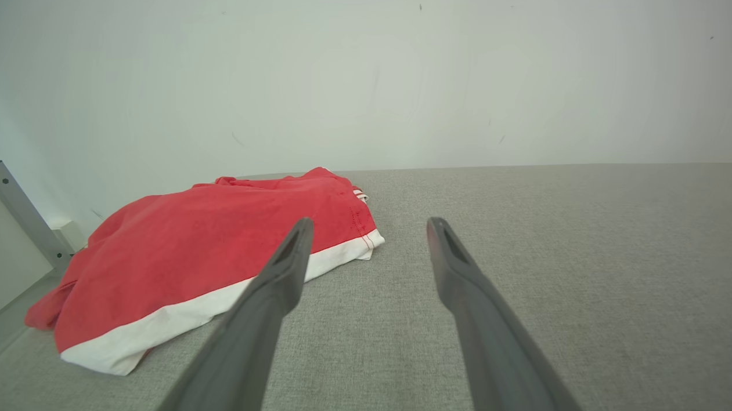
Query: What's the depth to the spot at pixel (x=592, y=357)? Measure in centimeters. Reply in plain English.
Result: The z-distance from the camera to the spot at pixel (x=592, y=357) is 18.3 centimeters.
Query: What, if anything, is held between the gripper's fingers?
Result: Nothing
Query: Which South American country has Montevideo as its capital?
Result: Uruguay
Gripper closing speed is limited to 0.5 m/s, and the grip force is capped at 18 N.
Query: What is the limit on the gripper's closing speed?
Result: 0.5 m/s
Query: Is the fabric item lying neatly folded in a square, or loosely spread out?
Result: It is lying loosely spread out and a bit rumpled.
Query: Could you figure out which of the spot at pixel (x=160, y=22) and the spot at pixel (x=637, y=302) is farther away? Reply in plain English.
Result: Between the spot at pixel (x=160, y=22) and the spot at pixel (x=637, y=302), the one lying at greater depth is the spot at pixel (x=160, y=22).
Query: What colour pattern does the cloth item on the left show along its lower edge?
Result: It has a white band along the edge of its red fabric.
